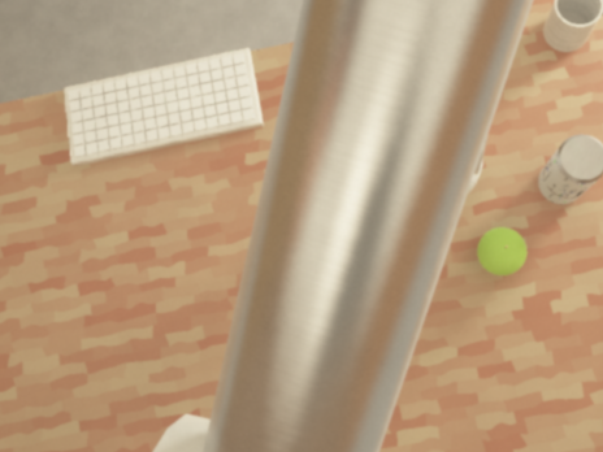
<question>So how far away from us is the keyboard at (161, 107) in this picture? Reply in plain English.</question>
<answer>Looks like 99.0 cm.</answer>
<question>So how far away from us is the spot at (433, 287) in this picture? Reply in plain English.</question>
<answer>Looks like 25.0 cm.</answer>
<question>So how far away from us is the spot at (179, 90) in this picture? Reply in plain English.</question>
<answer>Looks like 99.1 cm.</answer>
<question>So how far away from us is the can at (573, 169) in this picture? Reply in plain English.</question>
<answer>Looks like 76.3 cm.</answer>
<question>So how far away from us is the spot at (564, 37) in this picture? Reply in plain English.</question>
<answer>Looks like 88.3 cm.</answer>
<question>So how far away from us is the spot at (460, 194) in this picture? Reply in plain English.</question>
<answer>Looks like 22.7 cm.</answer>
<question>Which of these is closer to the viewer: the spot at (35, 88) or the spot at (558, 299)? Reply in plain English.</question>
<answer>The nearer one is the spot at (558, 299).</answer>
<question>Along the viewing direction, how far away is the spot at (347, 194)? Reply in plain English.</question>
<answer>About 21.2 cm from the camera.</answer>
